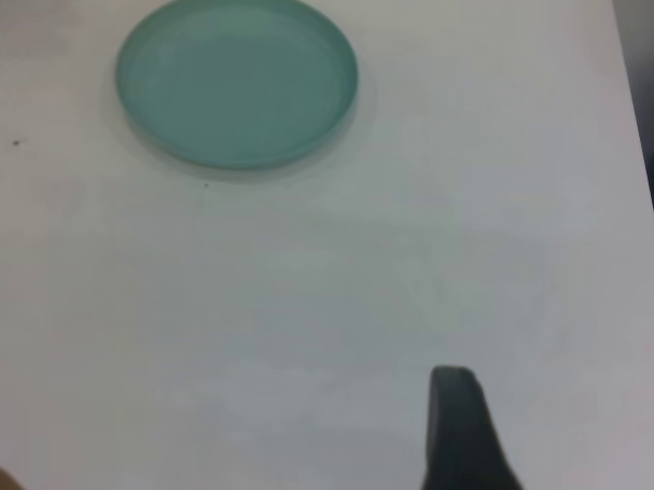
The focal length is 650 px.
1. When you look at this picture and think about how far things are from the camera, which would you say is nearer, the green plate at <235, 79> or the spot at pixel <97, 395>?
the spot at pixel <97, 395>
2. When you look at this picture and think about how far things are from the camera, which would you say is nearer, the spot at pixel <503, 247> or the spot at pixel <179, 372>?
the spot at pixel <179, 372>
3. When you look at this picture and think about how far things are from the camera, which would you say is nearer, the spot at pixel <273, 130> or the spot at pixel <53, 429>?
the spot at pixel <53, 429>
4. What's the z-distance of the spot at pixel <15, 126> from the camera? (Unit: centimetres)
54 centimeters
5. what depth is the spot at pixel <601, 184> at
(Unit: centimetres)
56 centimeters
